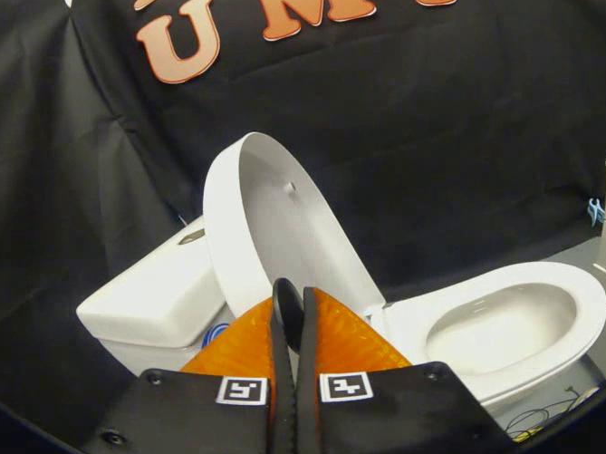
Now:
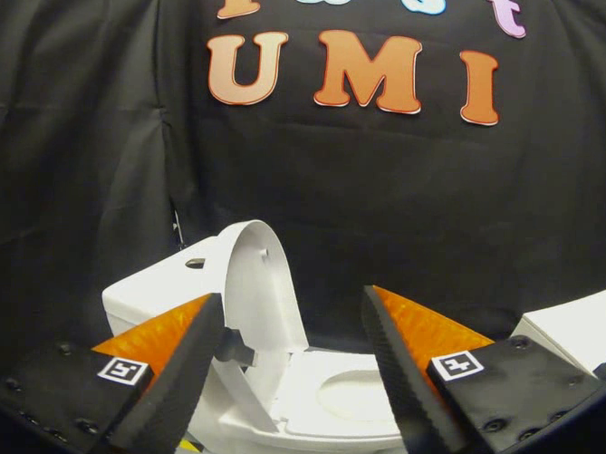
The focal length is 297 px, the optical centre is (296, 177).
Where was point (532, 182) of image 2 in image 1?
[524, 49]
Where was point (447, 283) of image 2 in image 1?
[496, 181]
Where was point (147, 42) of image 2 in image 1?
[78, 61]
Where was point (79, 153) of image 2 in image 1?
[56, 189]
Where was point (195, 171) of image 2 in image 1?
[182, 164]
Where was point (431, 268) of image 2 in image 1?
[473, 170]
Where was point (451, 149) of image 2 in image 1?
[427, 38]
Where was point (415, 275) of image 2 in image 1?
[460, 184]
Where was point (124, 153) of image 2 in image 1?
[103, 173]
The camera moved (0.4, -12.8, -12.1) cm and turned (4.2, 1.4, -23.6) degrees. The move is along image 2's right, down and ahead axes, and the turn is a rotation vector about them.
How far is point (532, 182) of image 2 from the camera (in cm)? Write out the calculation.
Match in image 1: (524, 49)
Lens distortion: too large to triangulate
Depth by eye ≈ 88.0 cm
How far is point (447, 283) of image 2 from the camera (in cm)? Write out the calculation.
Match in image 1: (496, 181)
Lens distortion: too large to triangulate
Depth by eye ≈ 100.3 cm
